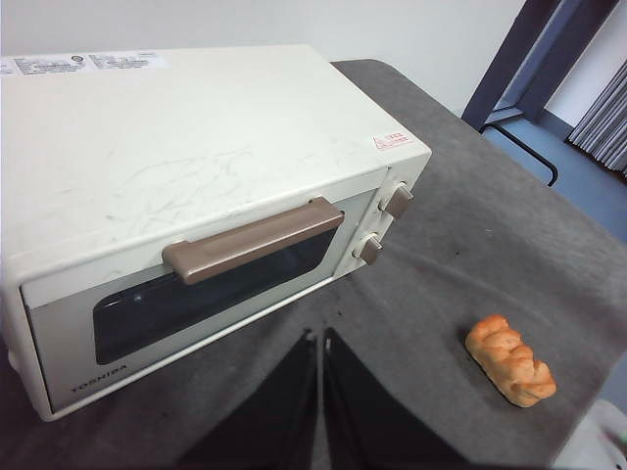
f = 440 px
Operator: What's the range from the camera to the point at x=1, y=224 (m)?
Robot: 0.233m
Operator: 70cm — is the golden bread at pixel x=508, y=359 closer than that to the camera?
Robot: Yes
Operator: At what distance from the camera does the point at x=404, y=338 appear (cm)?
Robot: 53.2cm
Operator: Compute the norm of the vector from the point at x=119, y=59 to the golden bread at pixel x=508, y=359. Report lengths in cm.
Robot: 49.5cm
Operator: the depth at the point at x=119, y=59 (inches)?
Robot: 14.9in
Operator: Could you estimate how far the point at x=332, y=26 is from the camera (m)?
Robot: 0.969m
